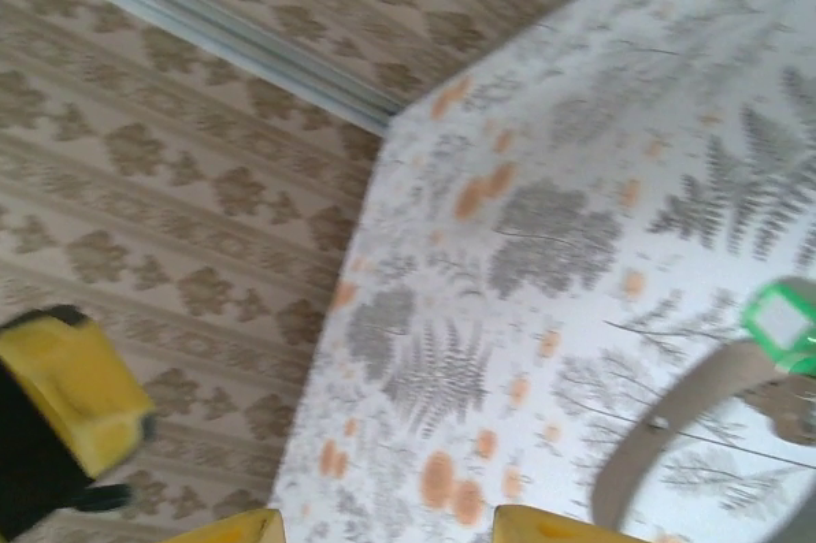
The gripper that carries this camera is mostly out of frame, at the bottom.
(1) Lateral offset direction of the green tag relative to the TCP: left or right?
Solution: right
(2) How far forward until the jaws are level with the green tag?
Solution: 0.117 m
